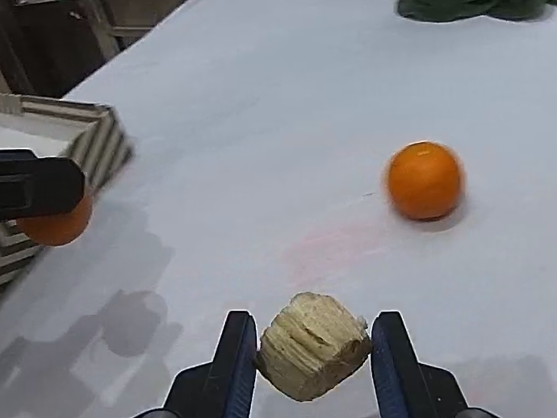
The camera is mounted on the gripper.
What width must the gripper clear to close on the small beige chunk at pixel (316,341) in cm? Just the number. 2.2
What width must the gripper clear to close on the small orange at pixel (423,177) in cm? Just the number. 3.3
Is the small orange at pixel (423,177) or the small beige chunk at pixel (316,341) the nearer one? small beige chunk
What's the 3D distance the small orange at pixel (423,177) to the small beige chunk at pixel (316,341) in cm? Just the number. 11.0
